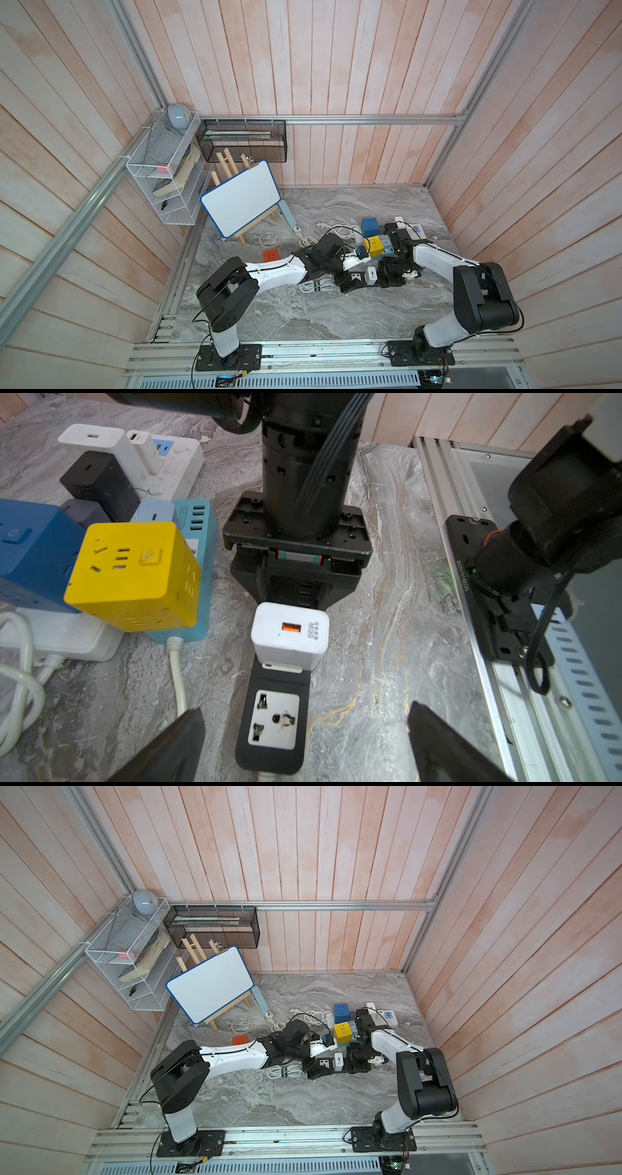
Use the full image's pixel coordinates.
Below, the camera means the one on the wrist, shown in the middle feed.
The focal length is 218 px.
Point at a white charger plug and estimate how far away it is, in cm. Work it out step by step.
Location: (290, 634)
Endpoints: (251, 632), (328, 642)
Span in pixels = √((328 − 251)² + (642 − 632)²) = 78 px
Physical span ≈ 5.0 cm
Depth = focal length × physical span / span in pixels = 218 × 5.0 / 78 = 14.0 cm
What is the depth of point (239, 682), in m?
0.200
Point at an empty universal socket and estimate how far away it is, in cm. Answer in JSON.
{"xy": [272, 719], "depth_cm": 16.8}
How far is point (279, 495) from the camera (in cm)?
13.2
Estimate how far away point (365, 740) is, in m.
0.187
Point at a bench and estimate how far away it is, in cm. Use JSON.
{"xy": [387, 601], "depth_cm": 25.3}
